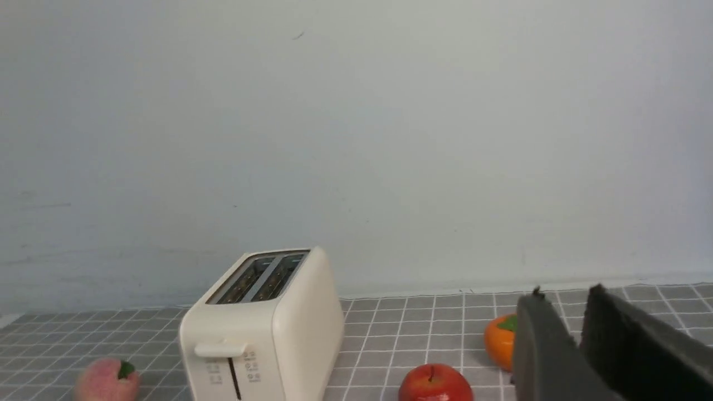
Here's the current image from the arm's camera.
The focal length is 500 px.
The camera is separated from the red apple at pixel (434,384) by 20 in.
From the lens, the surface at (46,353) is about 34 in away.
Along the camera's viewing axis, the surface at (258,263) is 26 in out.
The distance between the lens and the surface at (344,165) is 31 in.
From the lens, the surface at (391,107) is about 29 in away.
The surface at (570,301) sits 29 in from the camera.
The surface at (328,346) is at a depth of 25 in.
